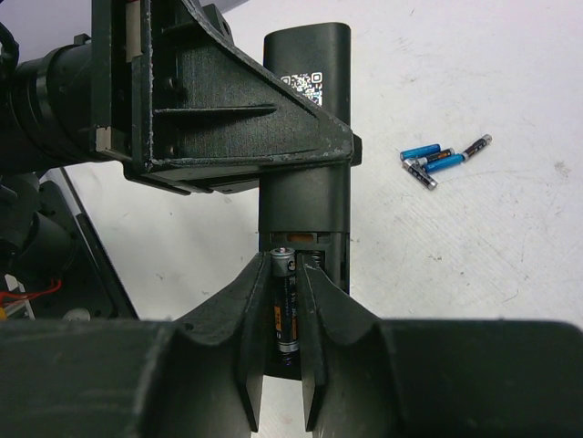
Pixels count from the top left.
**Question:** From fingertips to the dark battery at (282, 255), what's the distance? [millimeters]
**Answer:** 8

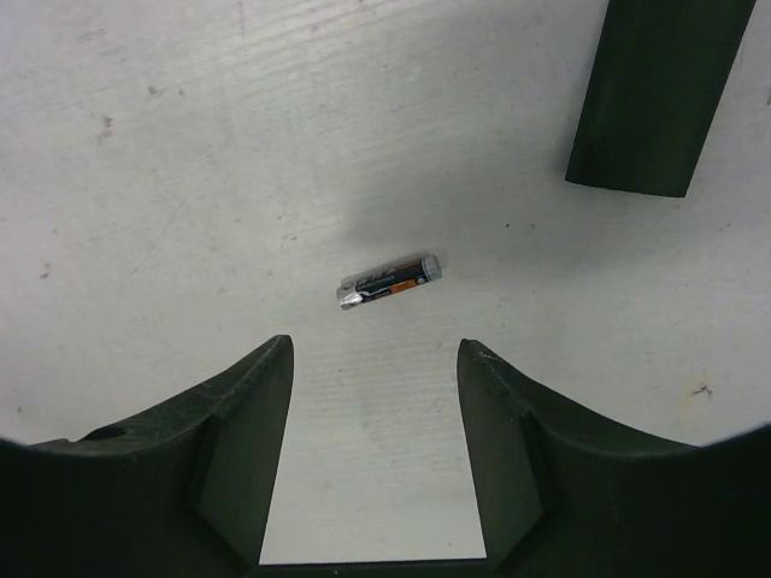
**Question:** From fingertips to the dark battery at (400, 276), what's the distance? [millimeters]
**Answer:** 44

